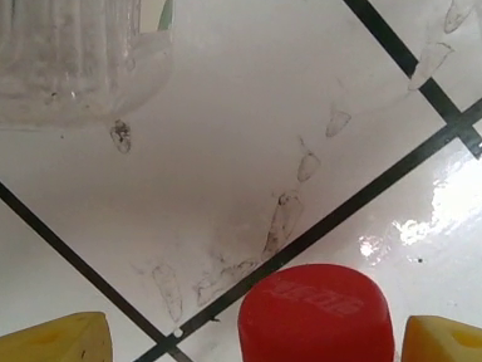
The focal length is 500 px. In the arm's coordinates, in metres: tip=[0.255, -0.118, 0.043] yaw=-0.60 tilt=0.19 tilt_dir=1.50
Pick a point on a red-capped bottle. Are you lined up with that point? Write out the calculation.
Red-capped bottle: pixel (316, 337)
Spot straight below the gripper: (256, 338)
Offset right in the image ≈ 0.012 m
Offset up in the image ≈ 0.006 m
Image right, in the arm's axes = (cos(yaw), sin(yaw)) = (cos(-0.60), sin(-0.60)) = (0.825, -0.565)
Image up, in the arm's axes = (-sin(yaw), cos(yaw)) = (0.565, 0.825)
Move = offset right × image right + offset up × image up = 0.012 × (0.825, -0.565) + 0.006 × (0.565, 0.825) = (0.013, -0.002) m
Target = tip + move = (0.255, -0.118) + (0.013, -0.002) = (0.268, -0.120) m
Distance to move = √(0.013² + (-0.002)²) = 0.013 m
Lined up (within 0.02 m)? 0.013 < 0.02, so yes
